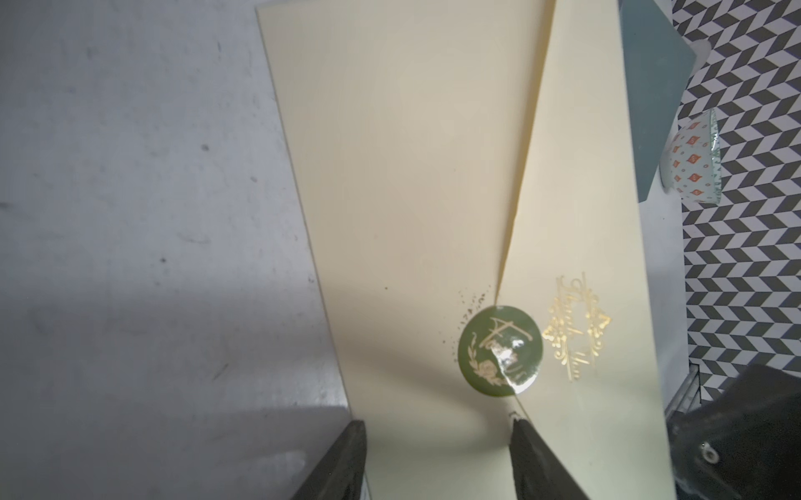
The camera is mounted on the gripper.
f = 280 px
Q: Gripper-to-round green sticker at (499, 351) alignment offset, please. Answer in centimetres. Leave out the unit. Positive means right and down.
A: 2.6, -2.0
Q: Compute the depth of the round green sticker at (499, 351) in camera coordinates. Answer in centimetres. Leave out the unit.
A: 9.7
